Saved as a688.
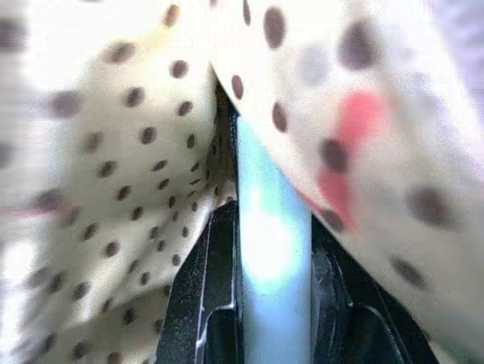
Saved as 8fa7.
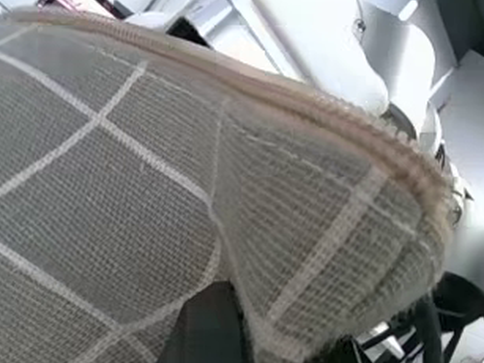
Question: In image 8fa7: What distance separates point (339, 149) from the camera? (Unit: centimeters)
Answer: 7.7 cm.

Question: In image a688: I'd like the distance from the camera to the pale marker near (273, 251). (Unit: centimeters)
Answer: 7.0 cm.

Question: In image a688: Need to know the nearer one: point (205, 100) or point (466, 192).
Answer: Point (466, 192).

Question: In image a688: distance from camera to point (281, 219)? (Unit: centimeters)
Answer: 7.1 cm.

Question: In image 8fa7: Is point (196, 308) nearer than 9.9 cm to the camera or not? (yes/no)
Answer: Yes.

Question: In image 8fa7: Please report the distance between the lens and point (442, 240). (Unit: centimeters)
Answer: 7.3 cm.

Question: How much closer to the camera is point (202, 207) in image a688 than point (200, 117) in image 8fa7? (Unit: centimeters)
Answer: 2.3 cm.

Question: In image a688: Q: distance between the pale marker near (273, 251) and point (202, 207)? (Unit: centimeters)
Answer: 3.7 cm.

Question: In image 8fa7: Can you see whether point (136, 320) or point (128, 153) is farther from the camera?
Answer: Point (128, 153).

